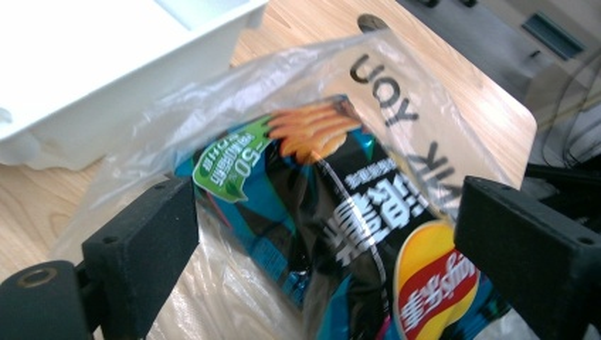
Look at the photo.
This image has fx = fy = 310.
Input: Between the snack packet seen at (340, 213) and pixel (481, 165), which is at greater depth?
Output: pixel (481, 165)
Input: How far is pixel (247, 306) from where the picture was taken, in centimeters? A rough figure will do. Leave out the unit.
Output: 20
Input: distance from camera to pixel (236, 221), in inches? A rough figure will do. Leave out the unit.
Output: 7
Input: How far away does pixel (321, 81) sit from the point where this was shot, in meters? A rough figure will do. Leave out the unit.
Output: 0.26
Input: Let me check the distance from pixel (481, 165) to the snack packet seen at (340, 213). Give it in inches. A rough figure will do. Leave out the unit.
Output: 6
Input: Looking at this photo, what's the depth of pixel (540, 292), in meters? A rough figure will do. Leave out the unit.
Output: 0.07
